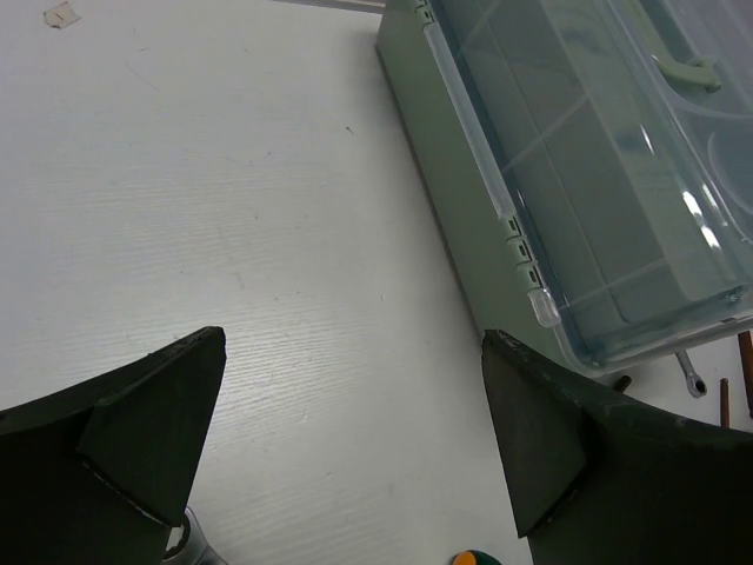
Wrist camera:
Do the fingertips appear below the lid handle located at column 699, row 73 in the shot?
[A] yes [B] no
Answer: A
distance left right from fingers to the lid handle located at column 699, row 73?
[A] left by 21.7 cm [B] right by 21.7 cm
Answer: B
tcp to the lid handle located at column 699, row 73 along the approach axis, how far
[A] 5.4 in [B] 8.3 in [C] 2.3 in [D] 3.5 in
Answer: B
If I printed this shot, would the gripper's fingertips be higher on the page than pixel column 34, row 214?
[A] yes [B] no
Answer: B
